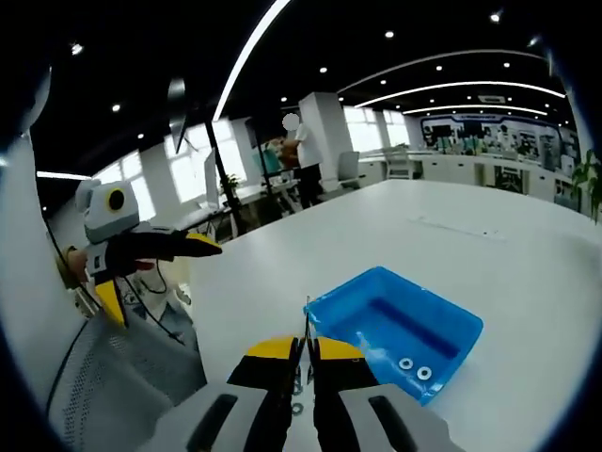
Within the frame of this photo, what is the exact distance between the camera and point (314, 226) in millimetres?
622

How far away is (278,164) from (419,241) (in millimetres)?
1689

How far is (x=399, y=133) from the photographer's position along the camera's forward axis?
190.58 inches

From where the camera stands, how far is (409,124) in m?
4.746

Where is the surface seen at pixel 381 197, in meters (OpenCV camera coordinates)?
(0.322, -0.178, 0.765)

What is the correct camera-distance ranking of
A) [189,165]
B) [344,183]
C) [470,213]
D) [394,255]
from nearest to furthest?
1. [394,255]
2. [470,213]
3. [344,183]
4. [189,165]

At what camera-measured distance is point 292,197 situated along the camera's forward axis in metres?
2.475

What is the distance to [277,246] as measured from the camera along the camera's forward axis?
1.782 ft

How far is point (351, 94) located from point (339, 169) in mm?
2915

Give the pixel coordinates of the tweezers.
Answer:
(307,325)

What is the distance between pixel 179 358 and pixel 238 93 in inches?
157.30

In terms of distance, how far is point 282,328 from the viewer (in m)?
0.264

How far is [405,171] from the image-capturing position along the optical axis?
2365 mm

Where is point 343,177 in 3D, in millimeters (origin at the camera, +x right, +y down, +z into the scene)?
(490, -765, 2305)

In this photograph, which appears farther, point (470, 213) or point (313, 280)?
point (470, 213)

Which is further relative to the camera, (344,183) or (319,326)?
(344,183)

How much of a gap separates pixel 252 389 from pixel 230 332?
0.258 metres

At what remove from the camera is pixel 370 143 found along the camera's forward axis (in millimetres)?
4585
